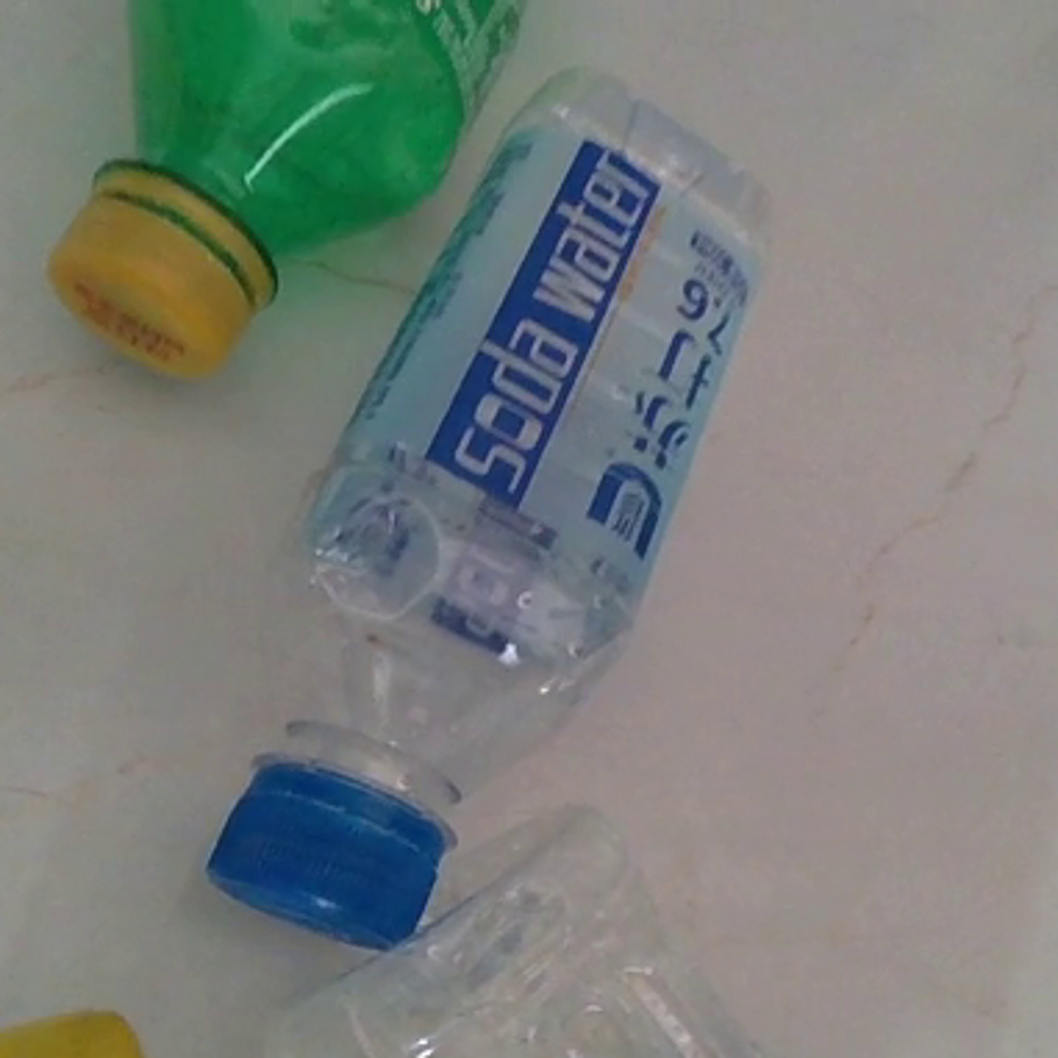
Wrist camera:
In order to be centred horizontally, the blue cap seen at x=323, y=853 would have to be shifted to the right.
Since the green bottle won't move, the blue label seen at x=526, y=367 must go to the left in the image to meet it.
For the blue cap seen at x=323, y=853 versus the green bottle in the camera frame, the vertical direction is down.
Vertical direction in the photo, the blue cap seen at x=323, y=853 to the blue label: up.
